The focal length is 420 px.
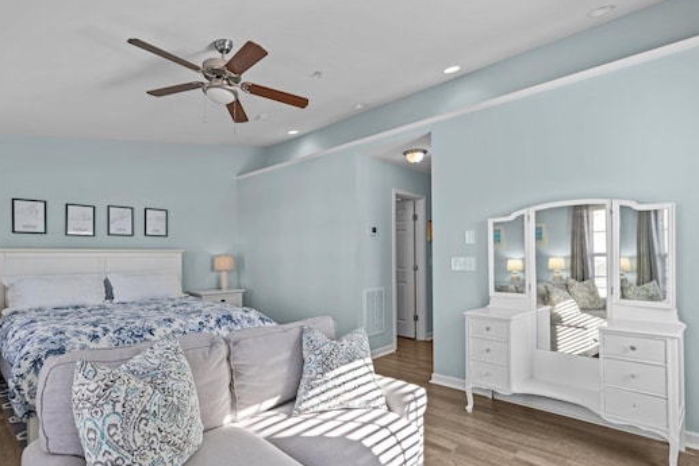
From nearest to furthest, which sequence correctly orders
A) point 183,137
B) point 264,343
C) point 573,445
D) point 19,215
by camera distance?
1. point 264,343
2. point 573,445
3. point 19,215
4. point 183,137

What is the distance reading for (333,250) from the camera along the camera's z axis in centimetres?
503

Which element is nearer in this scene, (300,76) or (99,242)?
(300,76)

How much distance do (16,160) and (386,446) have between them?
16.4 ft

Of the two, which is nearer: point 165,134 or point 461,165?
point 461,165

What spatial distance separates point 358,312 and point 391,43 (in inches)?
111

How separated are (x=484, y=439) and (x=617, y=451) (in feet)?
2.53

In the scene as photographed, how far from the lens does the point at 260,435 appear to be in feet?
6.00

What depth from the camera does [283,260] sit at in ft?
18.4

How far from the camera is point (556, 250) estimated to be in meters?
3.31

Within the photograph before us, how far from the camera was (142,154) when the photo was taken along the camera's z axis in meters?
5.40

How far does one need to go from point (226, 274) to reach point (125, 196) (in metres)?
1.74

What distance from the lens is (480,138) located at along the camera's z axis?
385 cm

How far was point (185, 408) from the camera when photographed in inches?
60.0

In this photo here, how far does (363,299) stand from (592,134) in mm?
2730

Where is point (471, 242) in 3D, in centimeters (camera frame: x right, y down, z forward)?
(109, 9, 389)

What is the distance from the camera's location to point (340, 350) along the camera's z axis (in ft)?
7.24

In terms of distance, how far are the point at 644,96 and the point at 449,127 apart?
1.47 metres

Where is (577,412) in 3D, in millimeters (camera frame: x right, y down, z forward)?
(1674, 1332, 3171)

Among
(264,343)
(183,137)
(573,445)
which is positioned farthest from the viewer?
(183,137)

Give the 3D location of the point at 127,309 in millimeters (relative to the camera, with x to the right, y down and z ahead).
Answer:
(-2166, 752, 3875)

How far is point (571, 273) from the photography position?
127 inches

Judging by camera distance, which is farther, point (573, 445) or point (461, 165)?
point (461, 165)
